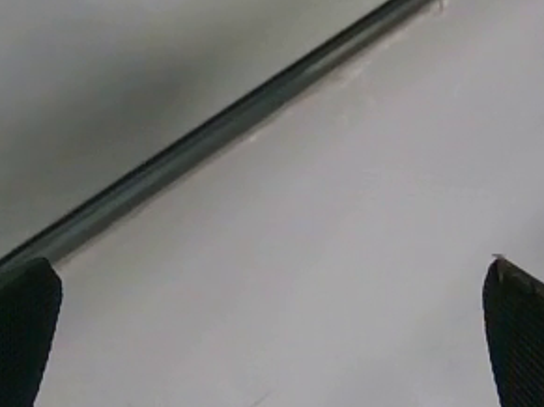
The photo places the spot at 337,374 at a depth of 423 millimeters.
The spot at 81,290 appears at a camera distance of 290 millimeters.
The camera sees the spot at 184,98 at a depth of 290 millimeters.
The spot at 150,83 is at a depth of 278 millimeters.
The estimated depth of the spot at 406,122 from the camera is 363 millimeters.
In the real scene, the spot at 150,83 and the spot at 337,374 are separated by 221 millimeters, point to point.
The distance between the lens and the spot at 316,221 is 355 millimeters.
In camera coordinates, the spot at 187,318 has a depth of 332 millimeters.
